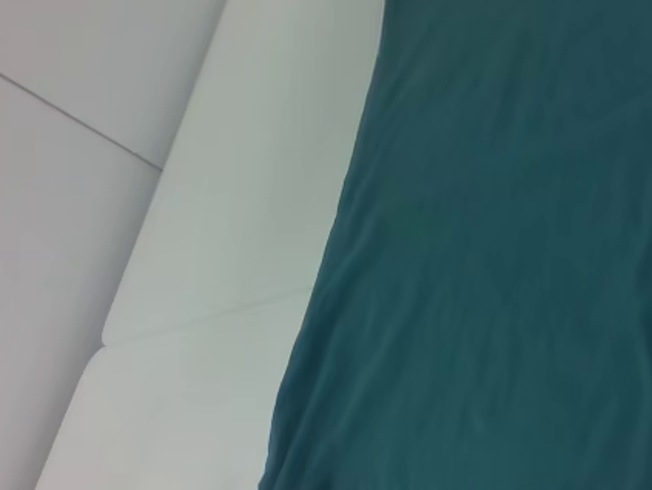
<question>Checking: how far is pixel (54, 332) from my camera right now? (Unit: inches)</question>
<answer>36.2</answer>
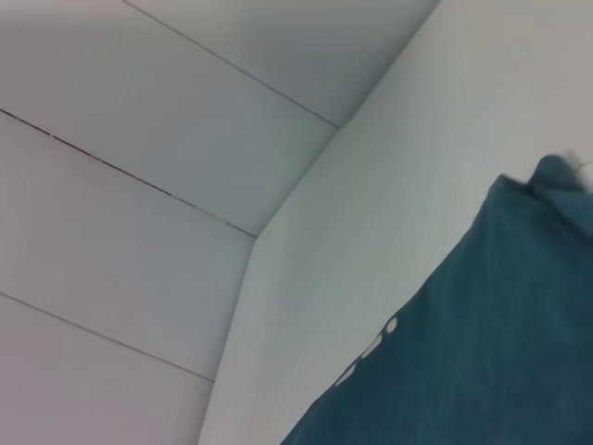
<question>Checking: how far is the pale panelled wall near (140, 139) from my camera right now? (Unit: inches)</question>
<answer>46.9</answer>
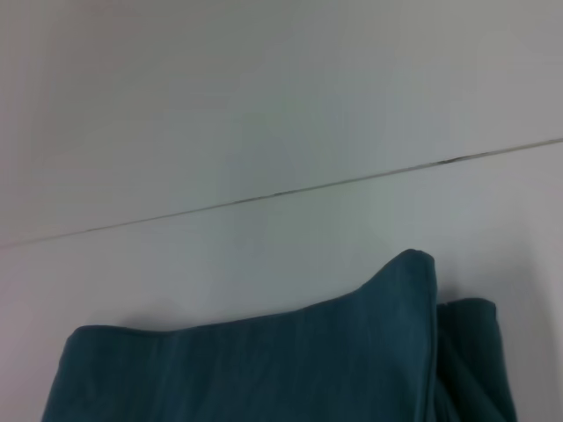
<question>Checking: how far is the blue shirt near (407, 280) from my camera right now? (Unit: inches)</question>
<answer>10.0</answer>
